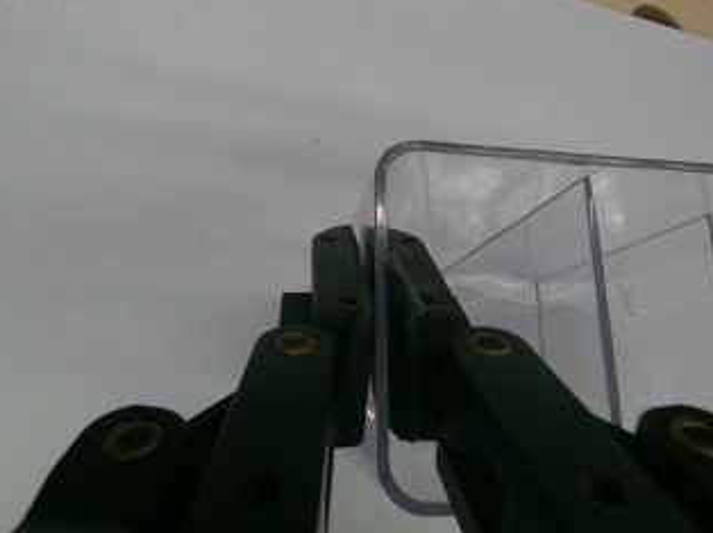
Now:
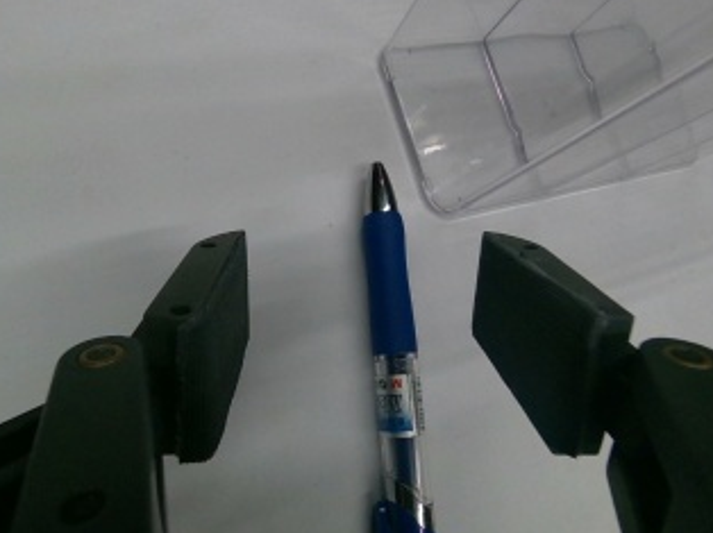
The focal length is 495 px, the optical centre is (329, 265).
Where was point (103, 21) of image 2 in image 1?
[99, 203]
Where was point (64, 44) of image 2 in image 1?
[60, 217]
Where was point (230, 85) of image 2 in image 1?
[183, 279]
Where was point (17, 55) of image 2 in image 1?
[19, 219]
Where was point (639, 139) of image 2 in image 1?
hidden
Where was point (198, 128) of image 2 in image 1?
[142, 311]
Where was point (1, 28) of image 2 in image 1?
[16, 194]
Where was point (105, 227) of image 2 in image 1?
[32, 380]
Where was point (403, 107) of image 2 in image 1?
hidden
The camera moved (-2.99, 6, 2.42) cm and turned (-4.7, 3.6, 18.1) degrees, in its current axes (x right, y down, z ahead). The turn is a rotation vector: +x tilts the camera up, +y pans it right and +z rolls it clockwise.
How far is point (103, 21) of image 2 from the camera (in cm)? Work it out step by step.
In image 1: (99, 203)
Lens distortion: small
With the camera's turn undone = (99, 203) rotated by (4.7, -3.6, -18.1) degrees = (44, 242)
Shift in y = 242 - 21 = 221 px
Pixels from centre = 242 - 265 = -23 px
Depth = (focal length * move down - pixels from centre * move ahead) / shift = (495 * 6 - (-23) * 2.42) / 221 = (2970 - (-55.66)) / 221 = 3025.66 / 221 = 13.7 cm
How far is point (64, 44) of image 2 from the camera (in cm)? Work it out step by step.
In image 1: (60, 217)
Lens distortion: small
With the camera's turn undone = (60, 217) rotated by (4.7, -3.6, -18.1) degrees = (9, 269)
Shift in y = 269 - 44 = 225 px
Pixels from centre = 269 - 265 = 4 px
Depth = (focal length * move down - pixels from centre * move ahead) / shift = (495 * 6 - 4 * 2.42) / 225 = (2970 - 9.68) / 225 = 2960.32 / 225 = 13.2 cm
